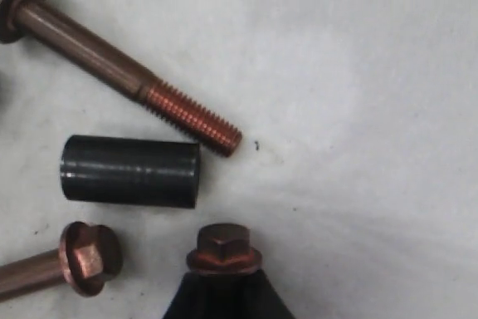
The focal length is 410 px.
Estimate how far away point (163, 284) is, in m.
0.116
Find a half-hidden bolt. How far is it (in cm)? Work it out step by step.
Position in the image: (225, 247)
Edges: (195, 248), (255, 248)
Apparent size = 255 - 195 = 60 px
True size ≈ 1.6 cm
Depth = focal length × true size / apparent size = 410 × 1.6 / 60 = 10.9 cm
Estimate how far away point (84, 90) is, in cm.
11.0
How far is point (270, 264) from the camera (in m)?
0.115
